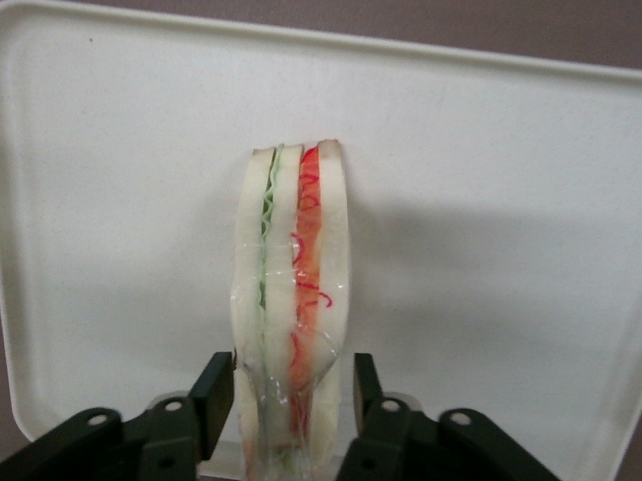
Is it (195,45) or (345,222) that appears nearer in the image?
(345,222)

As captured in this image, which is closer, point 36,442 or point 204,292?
point 36,442

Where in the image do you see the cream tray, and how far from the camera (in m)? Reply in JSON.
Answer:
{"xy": [503, 201], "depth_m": 0.205}

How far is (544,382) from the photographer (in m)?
0.233

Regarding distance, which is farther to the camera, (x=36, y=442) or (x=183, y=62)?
(x=183, y=62)

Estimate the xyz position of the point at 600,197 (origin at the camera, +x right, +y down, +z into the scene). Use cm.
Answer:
(14.5, -2.5, 20.3)

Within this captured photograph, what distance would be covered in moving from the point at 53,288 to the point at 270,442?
0.561 ft

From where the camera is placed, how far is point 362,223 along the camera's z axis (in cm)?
21.2

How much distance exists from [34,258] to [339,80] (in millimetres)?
201

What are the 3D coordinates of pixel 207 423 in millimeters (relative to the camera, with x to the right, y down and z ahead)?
(-37, 56, 123)

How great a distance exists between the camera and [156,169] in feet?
0.689

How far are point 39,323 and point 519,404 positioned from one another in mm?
299

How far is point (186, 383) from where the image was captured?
24.6cm

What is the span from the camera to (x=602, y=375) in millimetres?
230

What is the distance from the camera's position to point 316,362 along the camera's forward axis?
14.6 cm

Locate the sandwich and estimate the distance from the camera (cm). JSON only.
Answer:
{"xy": [293, 300], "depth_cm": 14.8}

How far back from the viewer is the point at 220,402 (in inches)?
5.46

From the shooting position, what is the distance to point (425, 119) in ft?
0.644

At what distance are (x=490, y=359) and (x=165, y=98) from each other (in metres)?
0.233
